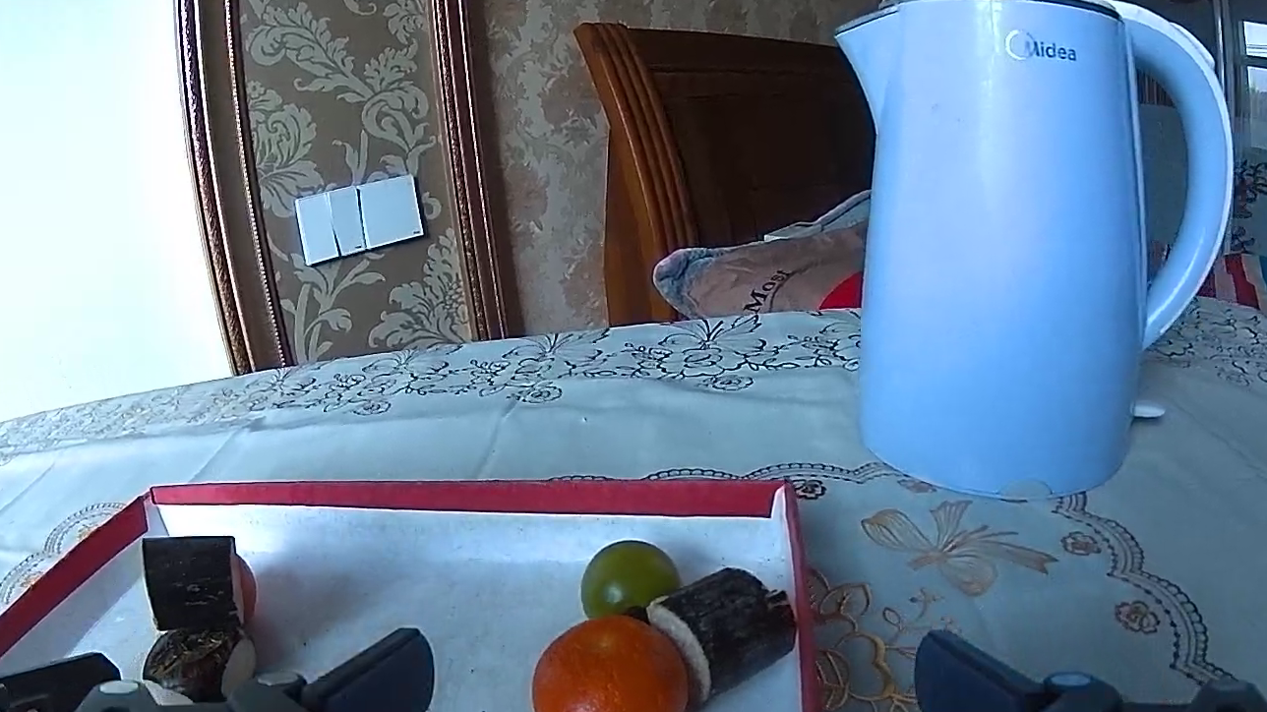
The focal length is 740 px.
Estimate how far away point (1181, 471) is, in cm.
30.8
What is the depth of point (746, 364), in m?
0.49
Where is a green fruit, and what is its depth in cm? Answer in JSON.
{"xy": [633, 572], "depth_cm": 23.2}
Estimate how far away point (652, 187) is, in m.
1.11
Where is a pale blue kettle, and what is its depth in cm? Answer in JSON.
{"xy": [1015, 311], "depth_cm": 28.7}
